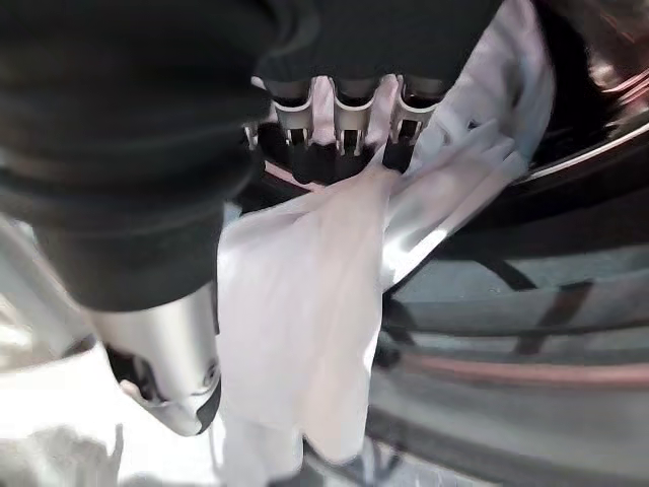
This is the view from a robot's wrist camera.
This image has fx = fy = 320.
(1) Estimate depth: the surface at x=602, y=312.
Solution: Approx. 4.4 inches.
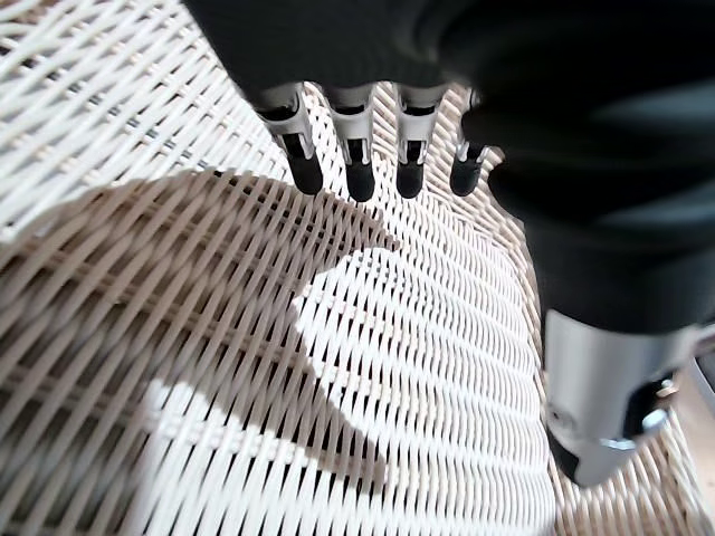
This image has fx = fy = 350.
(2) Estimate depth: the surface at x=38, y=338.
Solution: Approx. 3.1 inches.
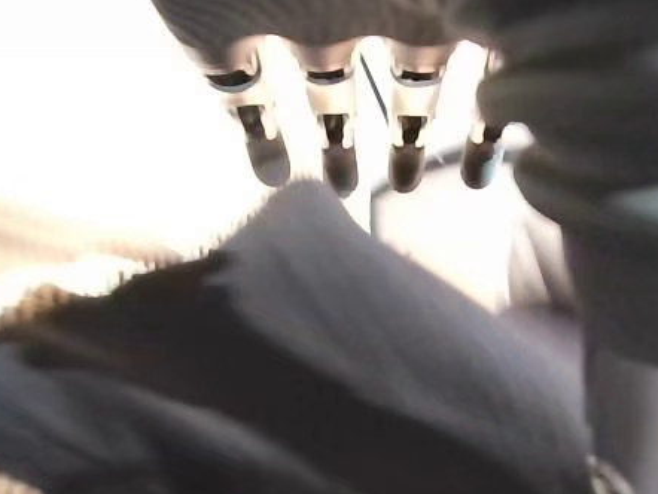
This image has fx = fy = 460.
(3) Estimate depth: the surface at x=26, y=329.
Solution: Approx. 6.7 inches.
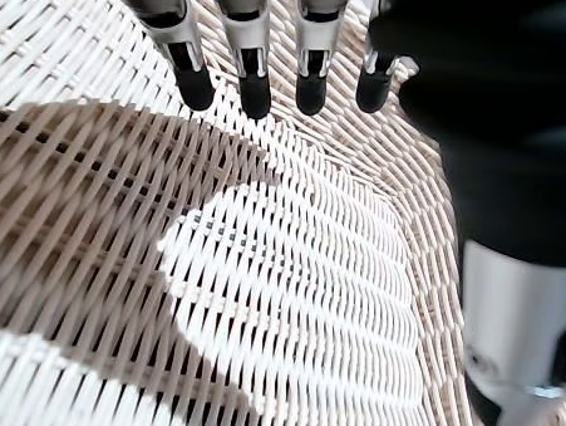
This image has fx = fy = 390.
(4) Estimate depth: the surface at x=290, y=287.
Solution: Approx. 6.5 inches.
